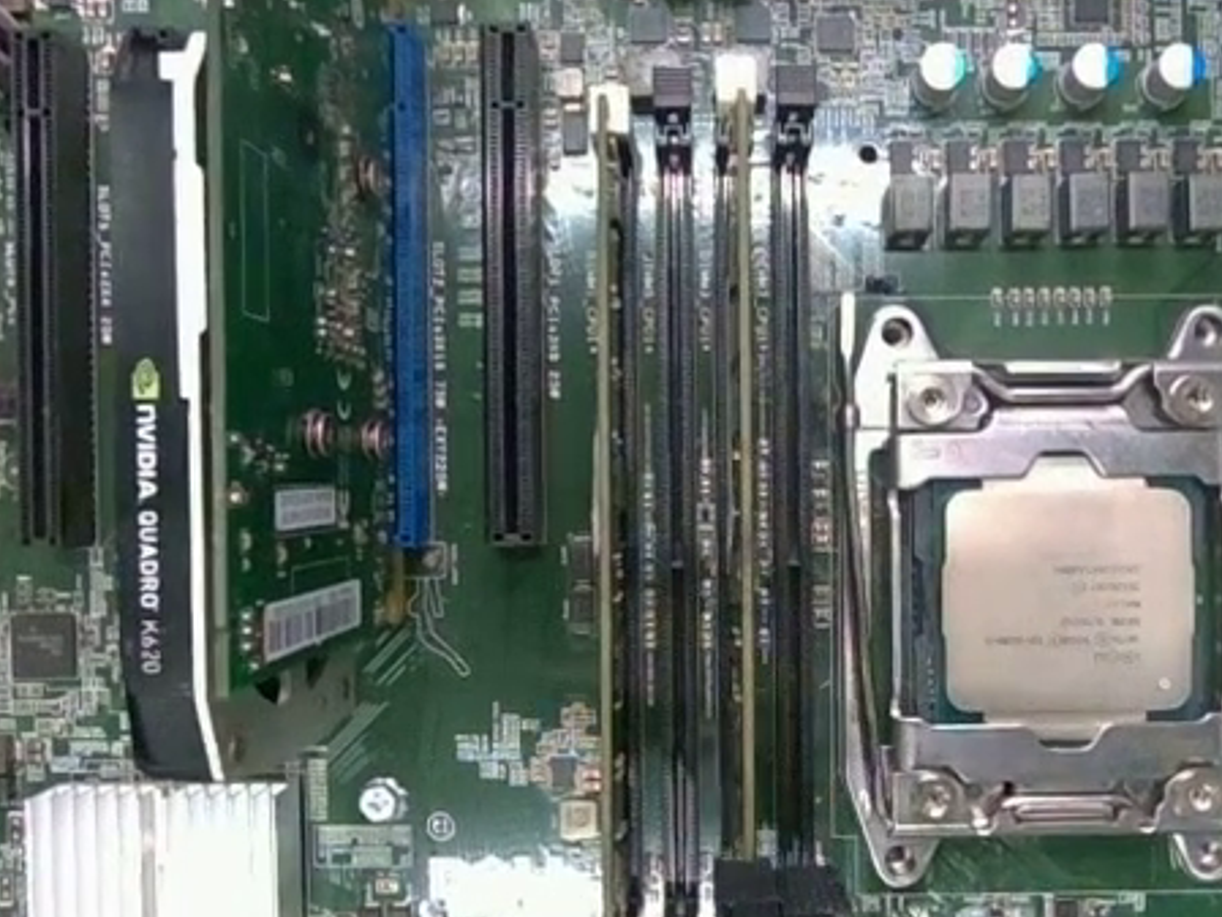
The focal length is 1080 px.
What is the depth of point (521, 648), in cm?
19.3
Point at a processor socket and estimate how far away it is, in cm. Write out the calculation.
Location: (1062, 605)
Edges: (1062, 363), (1062, 831)
Size in the image = 831 - 363 = 468 px
True size: about 8.2 cm
Distance = focal length * true size / size in the image = 1080 * 8.2 / 468 = 18.9 cm
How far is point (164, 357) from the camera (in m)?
0.12
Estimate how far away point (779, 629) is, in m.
0.19
